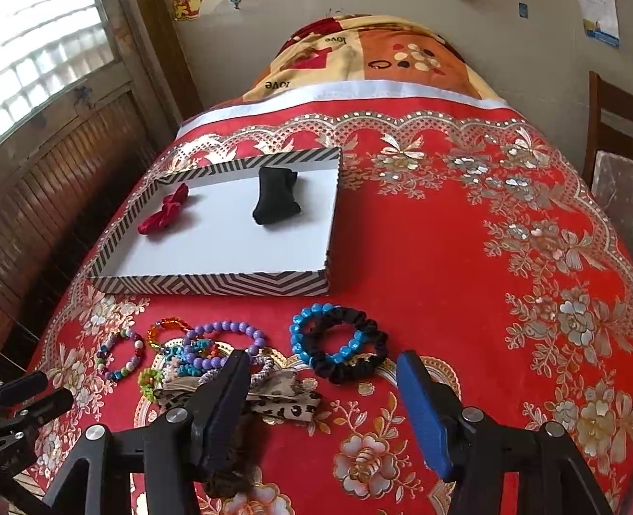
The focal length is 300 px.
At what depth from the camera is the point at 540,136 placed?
37.6cm

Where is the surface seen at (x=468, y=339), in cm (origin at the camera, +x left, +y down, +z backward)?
(-12.5, 6.5, -21.4)

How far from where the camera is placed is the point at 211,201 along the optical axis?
42.0 centimetres

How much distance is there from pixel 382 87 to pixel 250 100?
272 millimetres

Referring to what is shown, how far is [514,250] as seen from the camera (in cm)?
26.4

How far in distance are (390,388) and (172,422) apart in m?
0.17

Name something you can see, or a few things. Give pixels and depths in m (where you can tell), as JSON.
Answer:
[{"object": "striped tray", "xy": [216, 284], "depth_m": 0.273}, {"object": "purple bead bracelet", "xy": [225, 344]}, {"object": "black scrunchie", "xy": [377, 338], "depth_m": 0.217}, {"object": "leopard bow", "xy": [283, 402], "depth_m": 0.194}, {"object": "folded blanket", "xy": [389, 56], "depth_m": 0.546}, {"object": "blue bead bracelet", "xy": [297, 339]}]

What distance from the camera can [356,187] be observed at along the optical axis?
1.246ft

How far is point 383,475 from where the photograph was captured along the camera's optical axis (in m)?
0.16

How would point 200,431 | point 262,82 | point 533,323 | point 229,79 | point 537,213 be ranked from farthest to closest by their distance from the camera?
point 229,79, point 262,82, point 537,213, point 533,323, point 200,431

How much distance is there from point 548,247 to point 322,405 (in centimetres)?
28.9

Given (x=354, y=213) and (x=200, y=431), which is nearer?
(x=200, y=431)

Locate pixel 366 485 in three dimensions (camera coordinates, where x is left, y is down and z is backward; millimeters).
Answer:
(-34, 153, -155)

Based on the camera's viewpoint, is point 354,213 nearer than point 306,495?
No

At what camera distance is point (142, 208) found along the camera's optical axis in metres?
0.43

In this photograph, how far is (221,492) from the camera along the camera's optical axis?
5.83 inches

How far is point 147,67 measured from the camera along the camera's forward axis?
63.3 centimetres

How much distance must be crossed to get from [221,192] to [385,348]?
340mm
